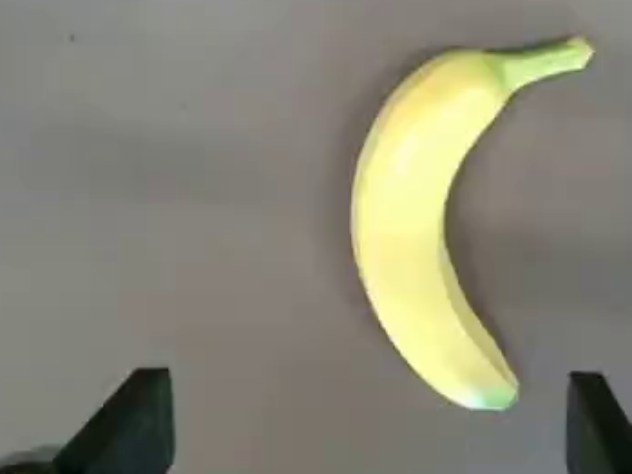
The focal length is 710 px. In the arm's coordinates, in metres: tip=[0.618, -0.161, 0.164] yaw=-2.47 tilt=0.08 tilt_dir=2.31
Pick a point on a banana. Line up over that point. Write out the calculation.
Banana: at (437, 218)
Where the gripper would land: (394, 210)
Gap right in the picture ≈ 0.017 m
Gap up in the picture ≈ -0.004 m
Picture right, in the arm's axes = (cos(yaw), sin(yaw)) = (cos(-2.47), sin(-2.47)) = (-0.783, -0.622)
Picture up, in the arm's axes = (-sin(yaw), cos(yaw)) = (0.622, -0.783)
Move = gap right × picture right + gap up × picture up = 0.017 × (-0.783, -0.622) + (-0.004) × (0.622, -0.783) = (-0.016, -0.007) m
Target = tip + move = (0.618, -0.161) + (-0.016, -0.007) = (0.602, -0.168) m
Distance to move = √((-0.016)² + (-0.007)²) = 0.017 m
Lined up to begin with (within 0.02 m)? 0.017 < 0.02, so yes
